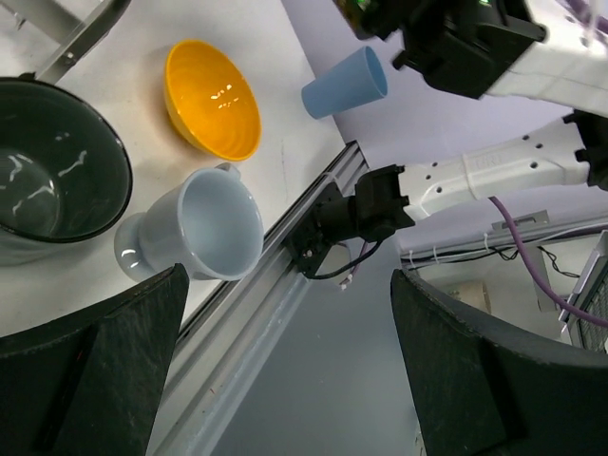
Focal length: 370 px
Quick one: is the gripper right or left of the glossy black bowl located at <66, 176> in the frame?
right
which direction does the orange bowl located at <212, 106> need to be dragged to reach the glossy black bowl located at <66, 176>, right or left?
left
with the glossy black bowl located at <66, 176> as reference, is the orange bowl located at <212, 106> up or down in the image
up
Moving the orange bowl located at <212, 106> so it sits at the glossy black bowl located at <66, 176>: farther from the camera, or closer to the camera?
closer
